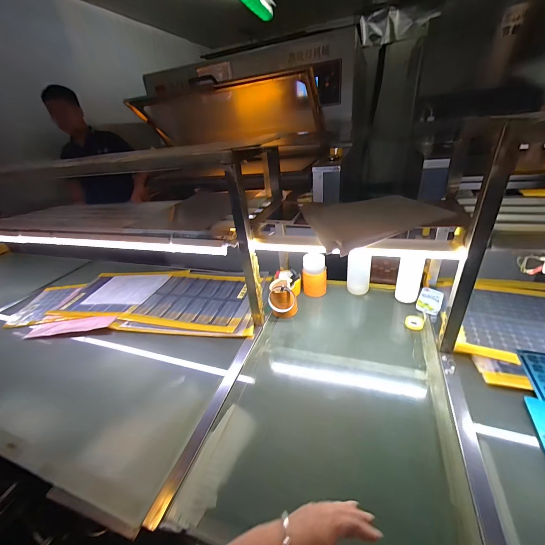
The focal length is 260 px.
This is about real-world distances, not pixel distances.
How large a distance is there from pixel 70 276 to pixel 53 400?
47.9 centimetres

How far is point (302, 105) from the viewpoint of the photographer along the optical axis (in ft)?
6.16

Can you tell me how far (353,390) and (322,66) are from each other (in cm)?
195.4

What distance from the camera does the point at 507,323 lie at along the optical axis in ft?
2.29

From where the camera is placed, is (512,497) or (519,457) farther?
(519,457)

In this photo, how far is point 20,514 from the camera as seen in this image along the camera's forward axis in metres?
0.58

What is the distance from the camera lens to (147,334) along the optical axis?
2.630 ft

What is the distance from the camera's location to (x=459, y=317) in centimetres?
58.5

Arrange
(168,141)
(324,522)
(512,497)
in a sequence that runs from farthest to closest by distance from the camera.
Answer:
(168,141)
(512,497)
(324,522)

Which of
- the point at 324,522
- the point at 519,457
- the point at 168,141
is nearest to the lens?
the point at 324,522

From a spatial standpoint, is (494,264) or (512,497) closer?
(512,497)

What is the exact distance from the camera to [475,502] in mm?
403

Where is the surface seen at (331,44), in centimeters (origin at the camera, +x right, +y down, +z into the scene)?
(37.7, -144.2, 164.5)

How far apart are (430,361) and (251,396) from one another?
439 millimetres

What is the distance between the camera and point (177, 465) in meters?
0.48

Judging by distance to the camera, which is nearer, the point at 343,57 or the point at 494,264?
the point at 494,264

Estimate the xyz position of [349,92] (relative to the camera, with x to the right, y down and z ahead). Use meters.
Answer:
(0.520, -1.209, 1.745)

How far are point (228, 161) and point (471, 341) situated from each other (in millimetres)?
738

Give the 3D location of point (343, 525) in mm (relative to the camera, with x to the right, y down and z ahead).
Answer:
(88, 312, 321)

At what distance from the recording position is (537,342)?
0.63 metres

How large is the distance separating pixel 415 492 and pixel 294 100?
2.17 meters

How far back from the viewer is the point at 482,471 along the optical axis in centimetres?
43.9

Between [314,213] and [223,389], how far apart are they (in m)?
0.68
